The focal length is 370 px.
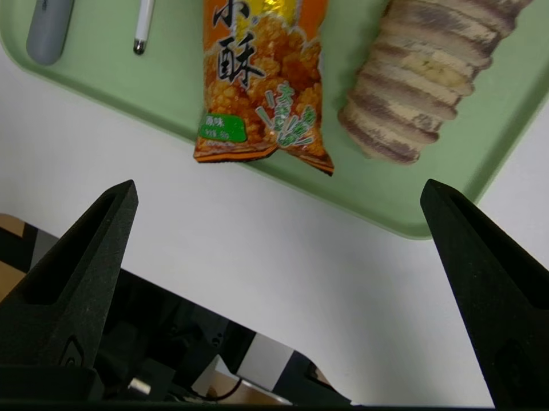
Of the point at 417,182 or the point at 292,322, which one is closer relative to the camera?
the point at 417,182

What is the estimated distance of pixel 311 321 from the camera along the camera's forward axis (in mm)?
322

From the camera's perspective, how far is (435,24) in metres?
0.207

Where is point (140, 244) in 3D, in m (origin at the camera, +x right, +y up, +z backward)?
(-0.120, -0.035, -0.325)

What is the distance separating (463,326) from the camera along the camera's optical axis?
11.93 inches

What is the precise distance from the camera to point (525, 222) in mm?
273

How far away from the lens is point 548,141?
25.6 cm

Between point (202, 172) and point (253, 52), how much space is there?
11.4cm

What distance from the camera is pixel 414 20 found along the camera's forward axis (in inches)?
8.29

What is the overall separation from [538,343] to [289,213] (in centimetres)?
23.0

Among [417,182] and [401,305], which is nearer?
[417,182]

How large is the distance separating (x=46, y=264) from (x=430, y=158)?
0.252m

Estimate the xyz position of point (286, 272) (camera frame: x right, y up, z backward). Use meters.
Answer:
(0.009, -0.056, -0.312)

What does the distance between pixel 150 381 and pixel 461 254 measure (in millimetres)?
454

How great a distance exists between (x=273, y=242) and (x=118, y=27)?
0.670 ft

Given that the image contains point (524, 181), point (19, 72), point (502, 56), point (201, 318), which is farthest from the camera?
point (201, 318)

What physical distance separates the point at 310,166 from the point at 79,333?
0.733ft

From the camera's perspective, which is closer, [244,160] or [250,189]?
[244,160]

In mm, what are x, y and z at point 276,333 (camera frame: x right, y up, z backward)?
(1, -114, -330)

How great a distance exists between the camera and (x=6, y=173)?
0.324 m

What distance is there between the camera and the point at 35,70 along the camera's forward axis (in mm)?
287

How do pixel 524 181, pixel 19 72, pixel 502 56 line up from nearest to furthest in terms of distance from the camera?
pixel 502 56 < pixel 524 181 < pixel 19 72

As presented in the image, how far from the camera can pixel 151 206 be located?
0.313 meters
